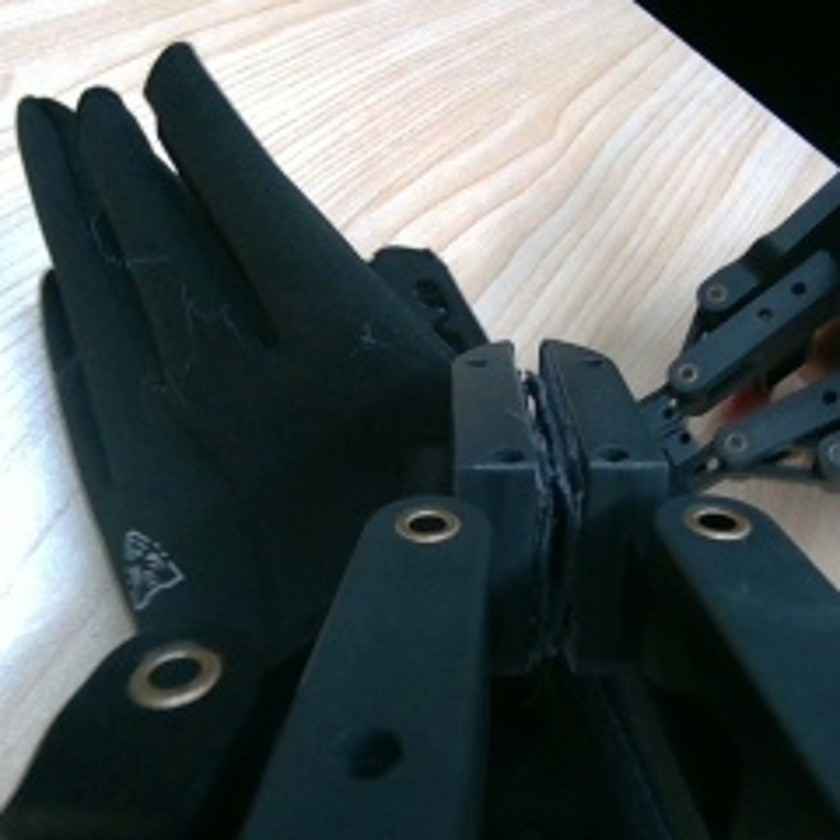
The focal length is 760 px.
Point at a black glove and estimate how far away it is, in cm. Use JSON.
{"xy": [250, 365], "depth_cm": 17.1}
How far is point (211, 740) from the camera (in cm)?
5.4
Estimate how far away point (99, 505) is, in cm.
16.1
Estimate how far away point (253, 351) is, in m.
0.172
